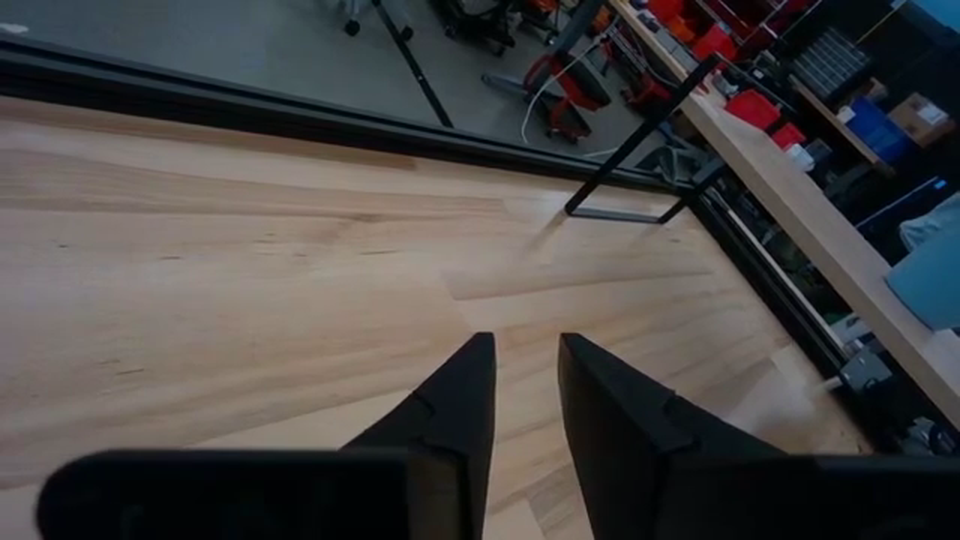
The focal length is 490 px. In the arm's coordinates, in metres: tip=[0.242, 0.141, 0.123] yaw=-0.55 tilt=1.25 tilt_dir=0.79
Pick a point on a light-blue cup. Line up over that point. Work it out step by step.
Light-blue cup: pixel (924, 276)
Going straight down, the gripper lands at: (306, 539)
Error right in the image ≈ 0.343 m
Error up in the image ≈ 0.192 m
Image right, in the arm's axes = (cos(yaw), sin(yaw)) = (cos(-0.55), sin(-0.55)) = (0.853, -0.523)
Image up, in the arm's axes = (-sin(yaw), cos(yaw)) = (0.523, 0.853)
Move = error right × image right + error up × image up = 0.343 × (0.853, -0.523) + 0.192 × (0.523, 0.853) = (0.393, -0.016) m
Target = tip + move = (0.242, 0.141) + (0.393, -0.016) = (0.635, 0.125) m
Distance to move = √(0.393² + (-0.016)²) = 0.393 m
Already lined up (within 0.02 m)? 0.393 ≥ 0.02, so no
